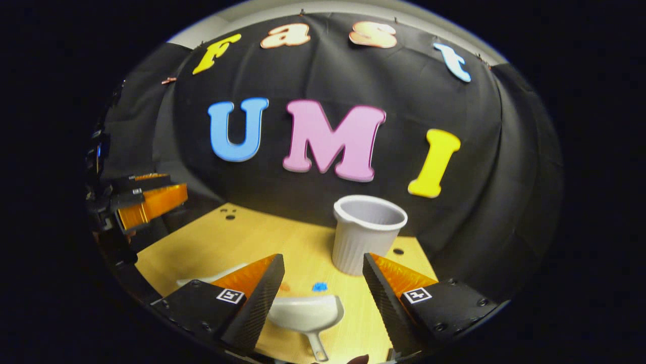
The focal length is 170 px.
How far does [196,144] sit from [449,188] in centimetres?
121.0

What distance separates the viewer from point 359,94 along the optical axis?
1.522 ft

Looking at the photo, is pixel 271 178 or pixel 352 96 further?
pixel 271 178

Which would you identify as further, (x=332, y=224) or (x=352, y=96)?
(x=332, y=224)

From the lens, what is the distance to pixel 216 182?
721mm

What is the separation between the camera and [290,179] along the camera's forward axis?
0.661m

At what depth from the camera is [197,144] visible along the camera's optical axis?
600 mm

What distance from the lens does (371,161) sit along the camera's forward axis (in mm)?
576

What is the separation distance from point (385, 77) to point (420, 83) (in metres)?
0.132

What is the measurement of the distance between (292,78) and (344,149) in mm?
371

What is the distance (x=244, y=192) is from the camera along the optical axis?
0.729 metres

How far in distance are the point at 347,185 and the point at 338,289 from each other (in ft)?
1.434

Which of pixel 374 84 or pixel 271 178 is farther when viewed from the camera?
pixel 271 178

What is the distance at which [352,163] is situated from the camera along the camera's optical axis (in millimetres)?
589

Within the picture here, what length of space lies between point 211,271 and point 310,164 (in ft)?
1.931

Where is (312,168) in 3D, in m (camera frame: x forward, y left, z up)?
(0.626, 0.044, 0.077)

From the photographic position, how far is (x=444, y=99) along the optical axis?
1.254 feet

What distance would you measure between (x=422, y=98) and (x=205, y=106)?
35.01 inches

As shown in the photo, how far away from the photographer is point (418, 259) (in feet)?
1.850

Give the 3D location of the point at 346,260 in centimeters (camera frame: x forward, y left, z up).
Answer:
(46.3, -7.3, -26.8)

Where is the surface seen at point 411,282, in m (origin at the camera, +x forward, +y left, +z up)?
(0.080, -0.060, -0.075)
